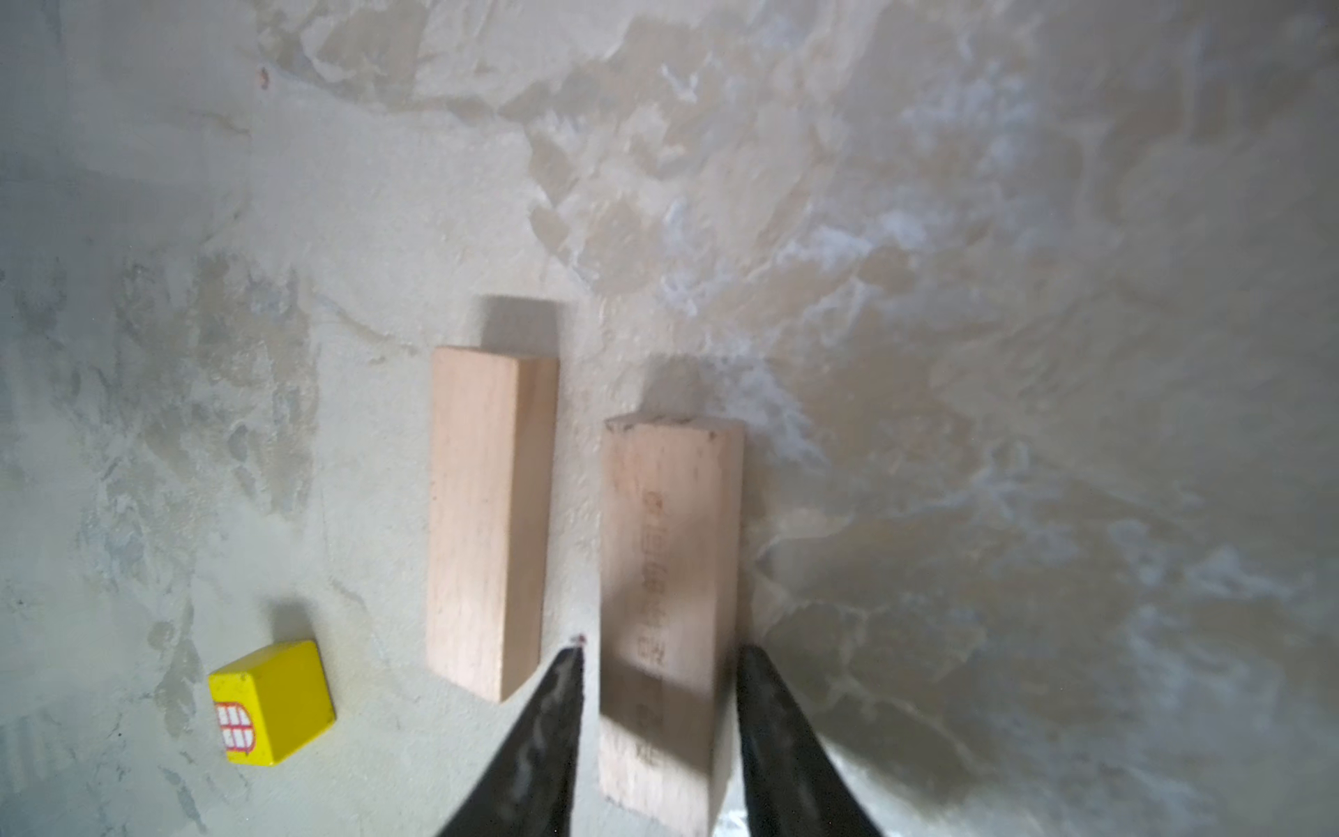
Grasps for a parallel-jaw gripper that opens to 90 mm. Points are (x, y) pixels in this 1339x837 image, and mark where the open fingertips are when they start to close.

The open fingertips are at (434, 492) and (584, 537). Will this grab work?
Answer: Yes

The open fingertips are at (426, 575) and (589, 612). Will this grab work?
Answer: Yes

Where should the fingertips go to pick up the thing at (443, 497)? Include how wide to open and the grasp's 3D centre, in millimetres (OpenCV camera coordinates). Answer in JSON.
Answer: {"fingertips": [[421, 473], [608, 461]], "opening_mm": 59, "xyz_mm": [-38, 13, 115]}

